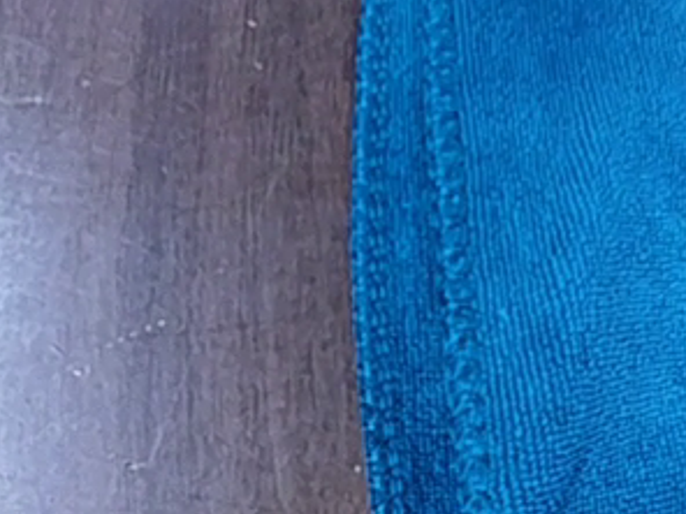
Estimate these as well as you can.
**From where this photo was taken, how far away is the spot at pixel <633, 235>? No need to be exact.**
approx. 0.12 m

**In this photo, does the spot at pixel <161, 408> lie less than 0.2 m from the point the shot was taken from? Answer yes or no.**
yes

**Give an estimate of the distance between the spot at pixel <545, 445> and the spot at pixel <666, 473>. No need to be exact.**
approx. 0.02 m

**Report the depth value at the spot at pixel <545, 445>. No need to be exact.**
approx. 0.11 m

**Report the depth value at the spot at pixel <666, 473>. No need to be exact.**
approx. 0.11 m

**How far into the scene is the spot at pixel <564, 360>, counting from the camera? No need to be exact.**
approx. 0.12 m

